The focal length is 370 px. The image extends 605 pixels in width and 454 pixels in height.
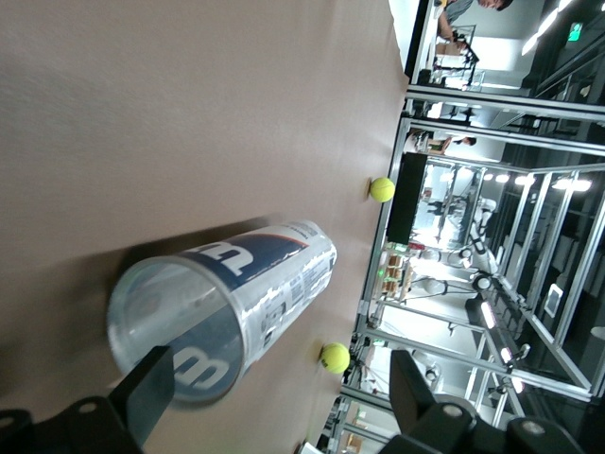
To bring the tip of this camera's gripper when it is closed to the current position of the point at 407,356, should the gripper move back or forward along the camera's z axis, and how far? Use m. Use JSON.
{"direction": "back", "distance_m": 0.023}

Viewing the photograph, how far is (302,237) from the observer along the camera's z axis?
273 mm

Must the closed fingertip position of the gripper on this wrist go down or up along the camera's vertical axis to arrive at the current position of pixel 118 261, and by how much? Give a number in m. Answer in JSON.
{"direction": "up", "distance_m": 0.047}

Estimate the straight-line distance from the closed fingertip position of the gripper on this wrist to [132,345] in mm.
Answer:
84

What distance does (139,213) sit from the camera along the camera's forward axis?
0.611ft

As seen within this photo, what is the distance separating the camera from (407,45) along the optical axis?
3.886 ft

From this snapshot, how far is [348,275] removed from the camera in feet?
3.184

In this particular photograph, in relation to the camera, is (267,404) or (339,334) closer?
(267,404)

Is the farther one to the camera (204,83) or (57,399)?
(204,83)

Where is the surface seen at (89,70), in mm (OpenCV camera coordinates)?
(-85, -63, 142)

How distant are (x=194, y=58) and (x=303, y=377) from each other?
2.065 feet

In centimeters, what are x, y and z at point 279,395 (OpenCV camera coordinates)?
(-3.9, 24.9, 55.1)

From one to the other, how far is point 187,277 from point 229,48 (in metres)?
0.146

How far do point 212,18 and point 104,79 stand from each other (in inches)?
3.44

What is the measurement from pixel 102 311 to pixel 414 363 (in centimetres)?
14.6

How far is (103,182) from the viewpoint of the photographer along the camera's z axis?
0.161m

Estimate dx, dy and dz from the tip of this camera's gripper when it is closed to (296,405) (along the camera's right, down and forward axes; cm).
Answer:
(-0.7, 26.7, 52.6)

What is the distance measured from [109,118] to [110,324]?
99 mm

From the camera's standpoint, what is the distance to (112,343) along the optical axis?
0.602ft

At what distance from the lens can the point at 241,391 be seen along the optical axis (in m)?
0.388

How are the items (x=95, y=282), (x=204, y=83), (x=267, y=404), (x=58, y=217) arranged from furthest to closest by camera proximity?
(x=267, y=404) → (x=204, y=83) → (x=95, y=282) → (x=58, y=217)

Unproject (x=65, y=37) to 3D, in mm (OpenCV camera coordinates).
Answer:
(-86, -70, 131)

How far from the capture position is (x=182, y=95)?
7.77 inches

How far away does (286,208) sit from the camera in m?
0.401

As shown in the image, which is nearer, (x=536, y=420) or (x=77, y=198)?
(x=536, y=420)

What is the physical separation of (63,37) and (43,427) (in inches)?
5.06

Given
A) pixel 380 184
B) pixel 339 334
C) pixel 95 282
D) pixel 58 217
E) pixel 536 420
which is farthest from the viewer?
pixel 339 334
